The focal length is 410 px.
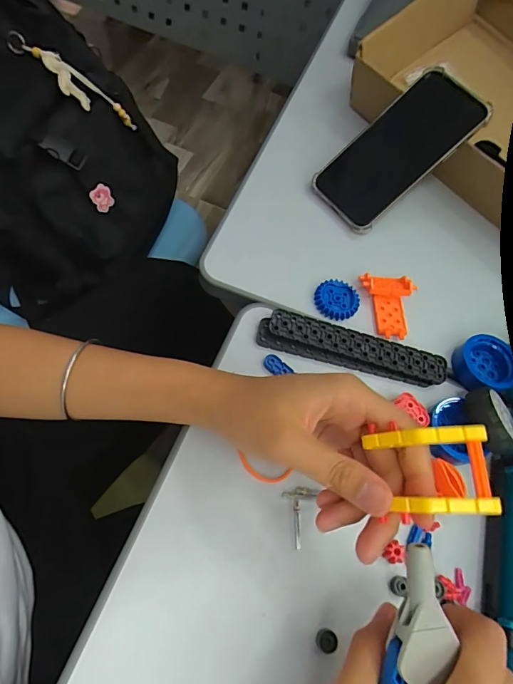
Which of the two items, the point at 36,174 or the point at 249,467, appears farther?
the point at 36,174

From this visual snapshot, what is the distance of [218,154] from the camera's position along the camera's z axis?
1354mm

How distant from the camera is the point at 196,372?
10.74 inches

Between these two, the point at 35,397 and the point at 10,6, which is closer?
the point at 35,397

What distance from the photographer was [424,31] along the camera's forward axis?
0.509 meters

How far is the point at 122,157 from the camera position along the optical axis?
55.9 cm

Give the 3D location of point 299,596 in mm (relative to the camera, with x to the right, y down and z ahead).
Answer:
(28, 163, 263)

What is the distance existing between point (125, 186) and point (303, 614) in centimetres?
53.8

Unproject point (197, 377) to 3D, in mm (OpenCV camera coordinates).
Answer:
(-38, 24, 268)

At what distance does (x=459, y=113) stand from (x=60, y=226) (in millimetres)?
473

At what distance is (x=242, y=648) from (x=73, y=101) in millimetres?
611

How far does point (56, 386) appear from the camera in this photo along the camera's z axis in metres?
0.300

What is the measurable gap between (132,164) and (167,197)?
76mm

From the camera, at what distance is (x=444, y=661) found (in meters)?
0.186

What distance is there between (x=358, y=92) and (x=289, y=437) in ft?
1.547

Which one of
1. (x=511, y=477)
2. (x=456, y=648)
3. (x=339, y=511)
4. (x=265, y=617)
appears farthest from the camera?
(x=511, y=477)

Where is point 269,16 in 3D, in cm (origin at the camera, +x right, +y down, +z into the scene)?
(3.3, -81.7, 103.1)

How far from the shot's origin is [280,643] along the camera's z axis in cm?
25.1

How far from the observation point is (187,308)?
0.626 meters

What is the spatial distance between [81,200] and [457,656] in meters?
0.572

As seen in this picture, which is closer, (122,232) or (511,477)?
(511,477)

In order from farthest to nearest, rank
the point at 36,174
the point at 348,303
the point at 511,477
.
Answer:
the point at 36,174
the point at 348,303
the point at 511,477

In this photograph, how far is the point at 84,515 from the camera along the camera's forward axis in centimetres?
48.8
